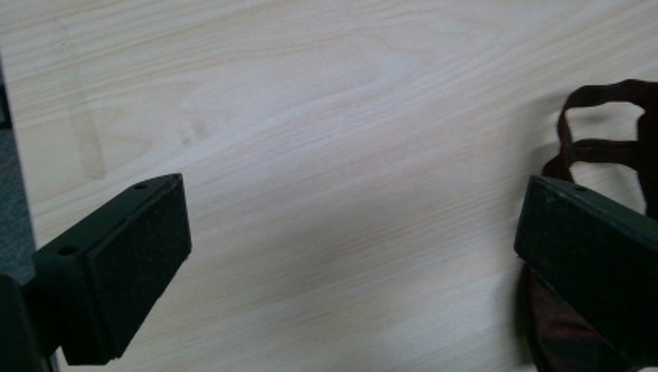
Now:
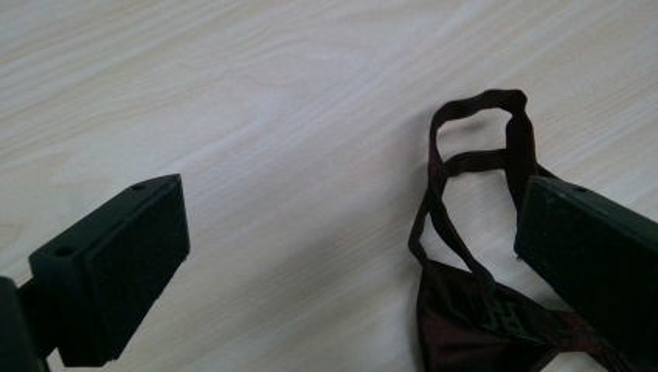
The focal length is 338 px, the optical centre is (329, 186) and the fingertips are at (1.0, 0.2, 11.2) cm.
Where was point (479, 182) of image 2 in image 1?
[594, 173]
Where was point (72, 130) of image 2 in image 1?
[204, 62]
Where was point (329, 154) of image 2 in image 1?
[448, 122]
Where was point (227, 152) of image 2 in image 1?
[349, 104]
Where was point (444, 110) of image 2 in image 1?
[578, 94]
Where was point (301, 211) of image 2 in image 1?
[415, 171]
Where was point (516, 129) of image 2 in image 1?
[649, 124]
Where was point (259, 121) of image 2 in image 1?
[384, 80]
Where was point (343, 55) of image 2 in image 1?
[471, 30]
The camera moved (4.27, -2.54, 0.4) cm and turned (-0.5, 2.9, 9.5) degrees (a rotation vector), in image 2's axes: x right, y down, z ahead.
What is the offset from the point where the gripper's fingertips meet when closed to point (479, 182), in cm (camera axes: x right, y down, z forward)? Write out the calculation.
In image 1: (594, 173)
Lens distortion: small
Without the rotation = (594, 173) rotated by (0.5, -2.9, -9.5) degrees = (562, 130)
Shift in x = 562 − 479 = 83 px
Pixels from centre = 562 − 329 = 233 px
Depth = (focal length × move right − pixels from centre × move ahead) / shift = (338 × 4.27 − 233 × 0.4) / 83 = (1443.26 − 93.2) / 83 = 1350.06 / 83 = 16.3 cm
Right of the camera = (x − centre x) × depth / focal length = (479 − 329) × 16.3 / 338 = 7.2 cm
Down from the camera = (y − centre y) × depth / focal length = (182 − 186) × 16.3 / 338 = -0.2 cm
From the fingertips = (right, down, depth) − fingertips = (7.2, -0.2, 16.3) − (1.0, 0.2, 11.2) = (6.2, -0.4, 5.1) cm
If I closed now, would that point be between the fingertips? no
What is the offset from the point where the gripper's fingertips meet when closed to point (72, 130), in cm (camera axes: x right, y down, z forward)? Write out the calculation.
In image 1: (204, 62)
Lens distortion: small
Without the rotation = (204, 62) rotated by (0.5, -2.9, -9.5) degrees = (164, 80)
Shift in x = 164 − 72 = 92 px
Pixels from centre = 164 − 329 = -165 px
Depth = (focal length × move right − pixels from centre × move ahead) / shift = (338 × 4.27 − (-165) × 0.4) / 92 = (1443.26 − (-66)) / 92 = 1509.26 / 92 = 16.4 cm
Right of the camera = (x − centre x) × depth / focal length = (72 − 329) × 16.4 / 338 = -12.5 cm
Down from the camera = (y − centre y) × depth / focal length = (130 − 186) × 16.4 / 338 = -2.7 cm
From the fingertips = (right, down, depth) − fingertips = (-12.5, -2.7, 16.4) − (1.0, 0.2, 11.2) = (-13.5, -2.9, 5.2) cm
If I closed now, would that point be between the fingertips? no
